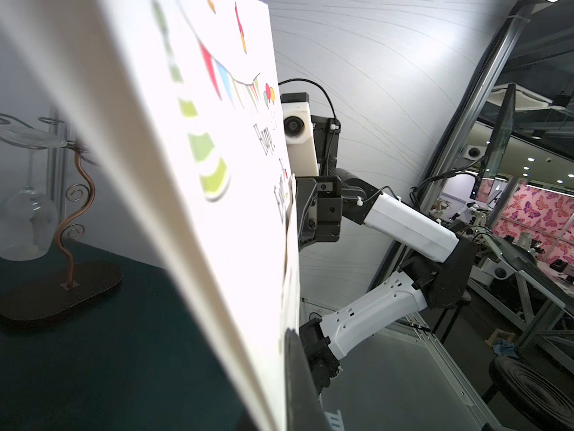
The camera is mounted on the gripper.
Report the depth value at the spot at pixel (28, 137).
The camera is 324 mm from the spot at pixel (28, 137).
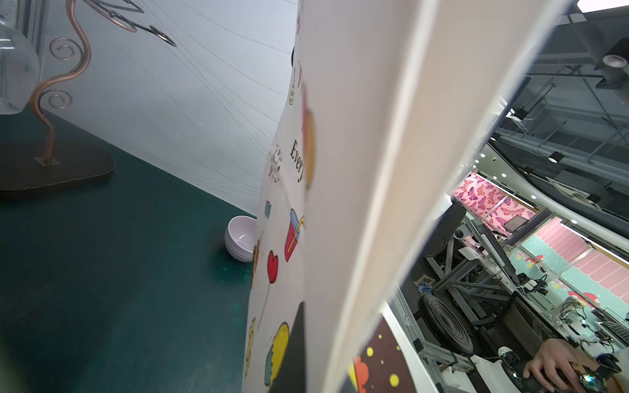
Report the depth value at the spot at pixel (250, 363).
The camera is 134 mm from the spot at pixel (250, 363).
